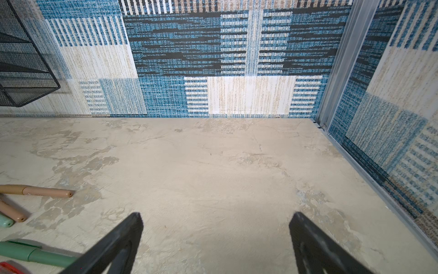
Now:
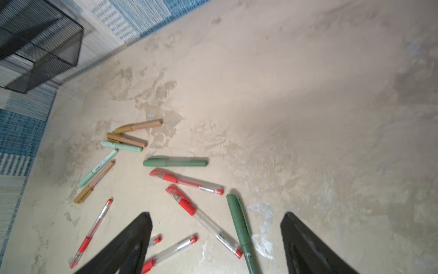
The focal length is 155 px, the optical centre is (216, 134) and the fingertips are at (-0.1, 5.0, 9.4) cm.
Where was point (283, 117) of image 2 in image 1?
[206, 225]
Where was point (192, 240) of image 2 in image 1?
out of view
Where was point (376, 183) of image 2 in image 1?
out of view
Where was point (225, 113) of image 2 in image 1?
[151, 205]
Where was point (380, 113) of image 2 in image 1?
[284, 242]
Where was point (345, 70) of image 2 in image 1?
[260, 196]
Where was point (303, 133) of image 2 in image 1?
[221, 248]
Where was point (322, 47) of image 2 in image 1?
[246, 174]
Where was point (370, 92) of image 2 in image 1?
[277, 220]
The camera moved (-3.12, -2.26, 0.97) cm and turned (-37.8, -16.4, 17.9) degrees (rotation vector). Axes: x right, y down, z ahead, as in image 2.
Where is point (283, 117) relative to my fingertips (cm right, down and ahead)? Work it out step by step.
In image 1: (206, 225)
Lens distortion: small, but non-square pixels can throw off triangulation
Depth by eye ≈ 22.2 cm
Right of the camera = (x - centre x) × depth / focal length = (283 - 216) × 22.2 / 155 = 9.6 cm
Down from the camera = (y - centre y) × depth / focal length = (117 - 134) × 22.2 / 155 = -2.4 cm
Offset = (right, down, depth) - fingertips = (9.6, -2.4, 22.2) - (-0.1, 5.0, 9.4) = (9.7, -7.4, 12.8) cm
Between the fingers? no
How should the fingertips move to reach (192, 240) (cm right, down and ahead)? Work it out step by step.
In image 1: out of view, so can't triangulate
Depth by eye ≈ 22.3 cm
Right of the camera ≈ -3.5 cm
Down from the camera ≈ 14.3 cm
Offset = (right, down, depth) - fingertips = (-3.5, 14.3, 22.3) - (-0.1, 5.0, 9.4) = (-3.4, 9.3, 12.9) cm
Between the fingers? no
